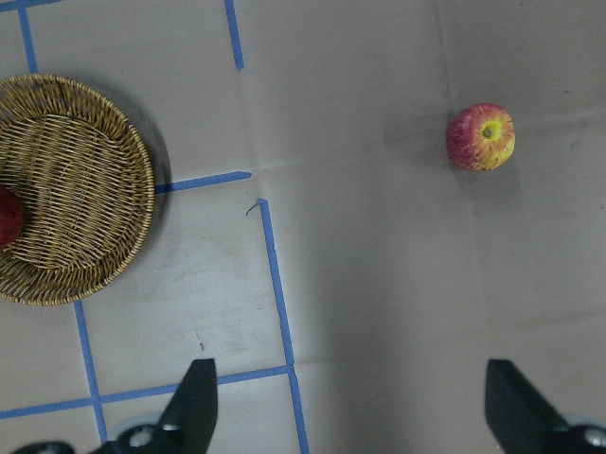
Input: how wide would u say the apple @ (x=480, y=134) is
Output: 65 millimeters
